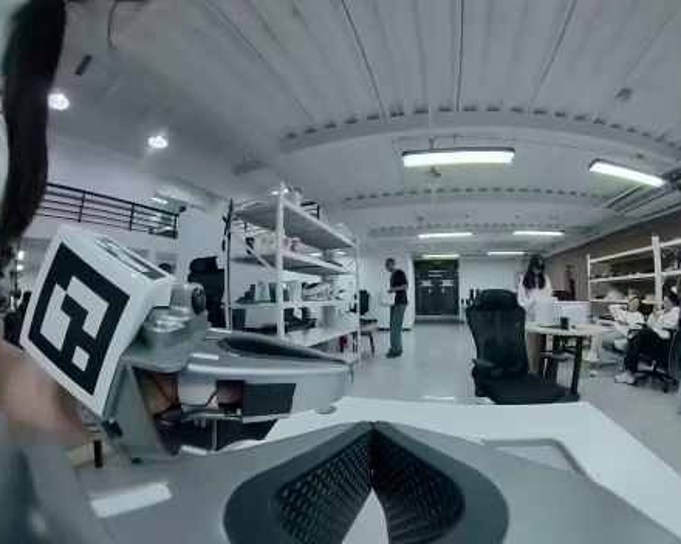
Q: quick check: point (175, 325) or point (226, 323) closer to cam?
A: Point (175, 325)
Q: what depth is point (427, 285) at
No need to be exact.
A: 4.7 meters
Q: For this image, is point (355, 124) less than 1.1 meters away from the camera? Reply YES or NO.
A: NO
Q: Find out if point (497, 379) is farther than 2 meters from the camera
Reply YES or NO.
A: NO
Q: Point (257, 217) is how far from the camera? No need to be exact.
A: 2.1 meters
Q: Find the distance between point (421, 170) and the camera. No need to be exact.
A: 3.0 meters
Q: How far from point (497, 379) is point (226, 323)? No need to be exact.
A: 2.1 meters
